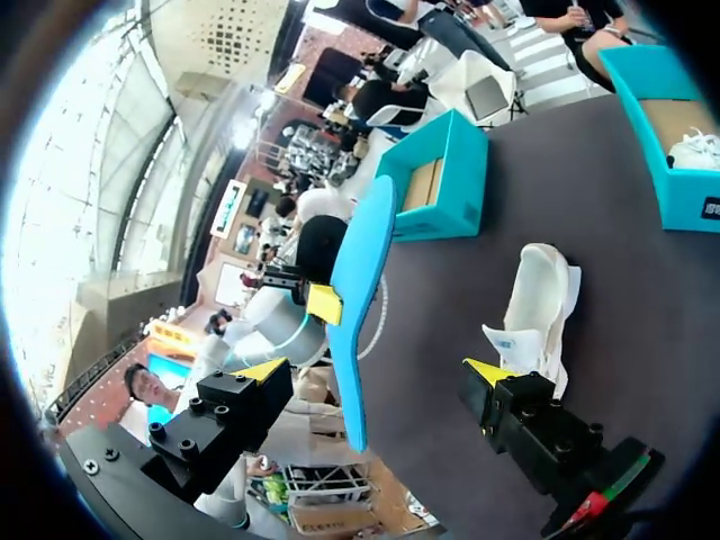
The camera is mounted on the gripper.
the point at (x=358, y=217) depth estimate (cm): 20.4
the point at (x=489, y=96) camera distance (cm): 105.4
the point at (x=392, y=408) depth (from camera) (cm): 57.1
